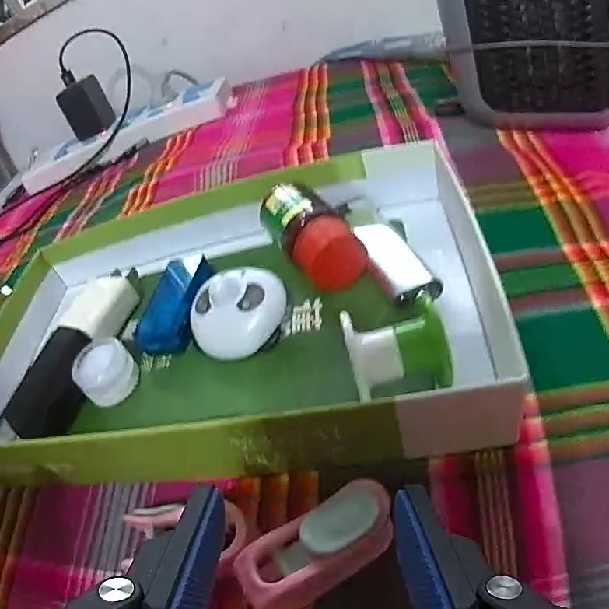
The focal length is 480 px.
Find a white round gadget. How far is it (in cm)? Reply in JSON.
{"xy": [239, 314], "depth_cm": 18.9}
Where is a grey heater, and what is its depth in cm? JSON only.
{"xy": [534, 50], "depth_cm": 21.1}
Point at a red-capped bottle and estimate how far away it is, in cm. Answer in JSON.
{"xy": [313, 232], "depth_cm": 19.2}
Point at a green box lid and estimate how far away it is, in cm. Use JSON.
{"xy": [169, 446], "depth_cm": 14.8}
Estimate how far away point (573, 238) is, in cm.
19.2
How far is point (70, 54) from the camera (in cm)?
45.9
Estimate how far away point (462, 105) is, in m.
0.268
